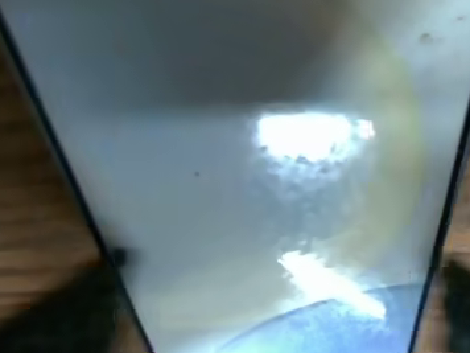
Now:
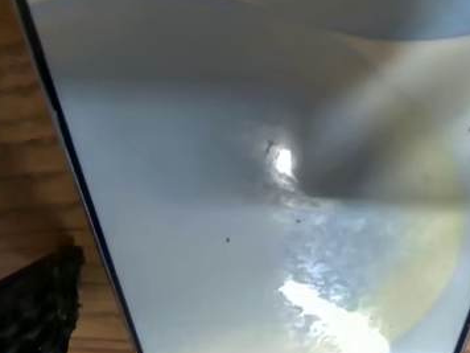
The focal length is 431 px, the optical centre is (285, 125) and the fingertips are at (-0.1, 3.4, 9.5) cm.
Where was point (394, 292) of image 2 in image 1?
[364, 217]
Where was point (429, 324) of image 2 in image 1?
[402, 245]
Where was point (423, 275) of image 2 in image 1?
[390, 198]
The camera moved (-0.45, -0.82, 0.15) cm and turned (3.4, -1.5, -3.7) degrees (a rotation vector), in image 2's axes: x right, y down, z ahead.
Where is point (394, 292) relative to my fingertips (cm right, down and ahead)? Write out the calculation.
Match in image 1: (364, 217)
Lens distortion: small
Corrected for the turn = (364, 217) rotated by (-3.4, 1.5, 3.7) degrees = (370, 250)
Disparity in y = 250 − 292 = -42 px
Pixels from centre = 250 − 125 = 125 px
Depth = (focal length × move down − pixels from centre × move ahead) / disparity = (431 × (-0.82) − 125 × 0.15) / (-42) = (-353.42 − 18.75) / (-42) = -372.17 / (-42) = 8.9 cm
Right of the camera = (x − centre x) × depth / focal length = (394 − 285) × 8.9 / 431 = 2.3 cm
Down from the camera = (y − centre y) × depth / focal length = (292 − 125) × 8.9 / 431 = 3.4 cm
From the fingertips = (right, down, depth) − fingertips = (2.3, 3.4, 8.9) − (-0.1, 3.4, 9.5) = (2.4, 0.0, -0.6) cm
Between the fingers? maybe
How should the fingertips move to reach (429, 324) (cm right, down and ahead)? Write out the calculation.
Match in image 1: (402, 245)
Lens distortion: small
Corrected for the turn = (402, 245) rotated by (-3.4, 1.5, 3.7) degrees = (408, 282)
Disparity in y = 282 − 324 = -42 px
Pixels from centre = 282 − 125 = 157 px
Depth = (focal length × move down − pixels from centre × move ahead) / disparity = (431 × (-0.82) − 157 × 0.15) / (-42) = (-353.42 − 23.55) / (-42) = -376.97 / (-42) = 9.0 cm
Right of the camera = (x − centre x) × depth / focal length = (429 − 285) × 9.0 / 431 = 3.0 cm
Down from the camera = (y − centre y) × depth / focal length = (324 − 125) × 9.0 / 431 = 4.2 cm
From the fingertips = (right, down, depth) − fingertips = (3.0, 4.2, 9.0) − (-0.1, 3.4, 9.5) = (3.1, 0.8, -0.5) cm
Between the fingers? maybe
